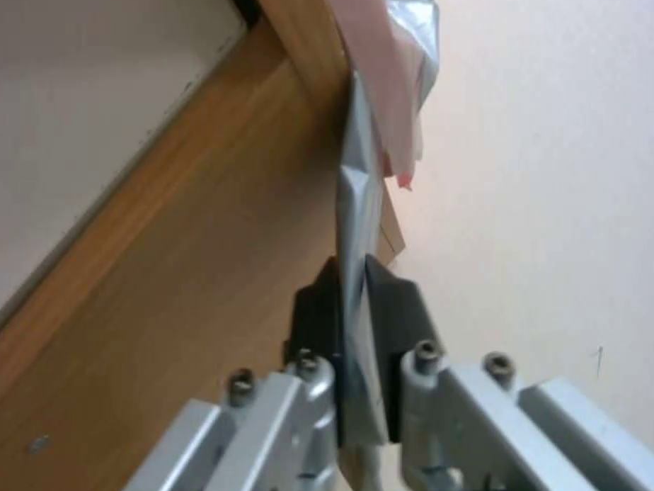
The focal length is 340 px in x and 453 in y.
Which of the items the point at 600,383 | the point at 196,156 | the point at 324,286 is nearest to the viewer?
the point at 196,156

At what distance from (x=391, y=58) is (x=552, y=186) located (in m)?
0.324

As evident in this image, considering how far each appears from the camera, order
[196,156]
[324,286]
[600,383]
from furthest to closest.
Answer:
1. [600,383]
2. [324,286]
3. [196,156]

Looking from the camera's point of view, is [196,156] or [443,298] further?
[443,298]

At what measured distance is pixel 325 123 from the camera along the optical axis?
0.118 meters

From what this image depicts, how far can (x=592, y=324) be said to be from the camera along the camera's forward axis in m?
0.337

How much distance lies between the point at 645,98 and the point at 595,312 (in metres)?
0.168

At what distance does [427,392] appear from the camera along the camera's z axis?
8.7 centimetres

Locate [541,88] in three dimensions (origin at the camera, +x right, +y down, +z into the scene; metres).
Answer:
(0.231, -0.127, 0.369)

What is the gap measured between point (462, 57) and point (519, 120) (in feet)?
0.274

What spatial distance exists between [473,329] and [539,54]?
0.775ft

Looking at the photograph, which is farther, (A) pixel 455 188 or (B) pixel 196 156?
(A) pixel 455 188

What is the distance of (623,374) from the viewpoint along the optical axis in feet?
1.071

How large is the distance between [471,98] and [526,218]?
0.117 meters

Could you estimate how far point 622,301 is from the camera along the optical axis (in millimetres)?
332

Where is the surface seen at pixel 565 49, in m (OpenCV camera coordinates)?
(0.255, -0.158, 0.366)

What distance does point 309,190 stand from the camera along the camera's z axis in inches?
5.28

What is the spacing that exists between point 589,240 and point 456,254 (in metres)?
0.127

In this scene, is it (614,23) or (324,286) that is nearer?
(324,286)

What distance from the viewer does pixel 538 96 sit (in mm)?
370

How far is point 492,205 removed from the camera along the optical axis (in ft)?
1.221

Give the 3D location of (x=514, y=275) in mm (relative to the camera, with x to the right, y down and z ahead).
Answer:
(196, 23, 360)

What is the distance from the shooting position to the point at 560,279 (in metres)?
0.348
